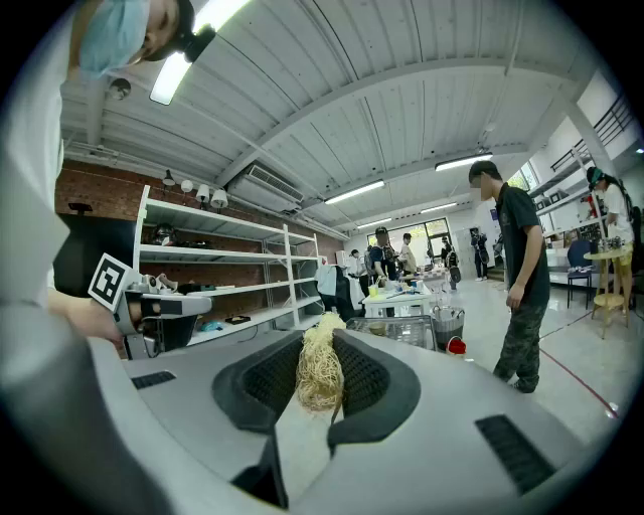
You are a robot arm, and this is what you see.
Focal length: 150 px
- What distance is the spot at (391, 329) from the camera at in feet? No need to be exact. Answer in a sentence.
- The camera sees the spot at (391, 329) at a depth of 3ft.
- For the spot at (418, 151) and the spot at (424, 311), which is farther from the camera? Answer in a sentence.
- Of the pair the spot at (418, 151) and the spot at (424, 311), the one farther out is the spot at (418, 151).
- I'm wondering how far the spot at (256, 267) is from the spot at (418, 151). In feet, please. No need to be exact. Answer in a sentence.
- The estimated distance from the spot at (256, 267) to the spot at (418, 151) is 12ft.
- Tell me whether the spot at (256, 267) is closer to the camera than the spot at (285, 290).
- yes
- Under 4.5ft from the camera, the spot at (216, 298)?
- no
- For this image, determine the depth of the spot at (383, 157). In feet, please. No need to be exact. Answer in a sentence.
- Judging by eye, the spot at (383, 157) is 8ft from the camera.
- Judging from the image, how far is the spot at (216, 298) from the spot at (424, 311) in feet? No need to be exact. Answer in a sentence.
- The real-world distance between the spot at (216, 298) and the spot at (424, 311) is approximately 8ft.
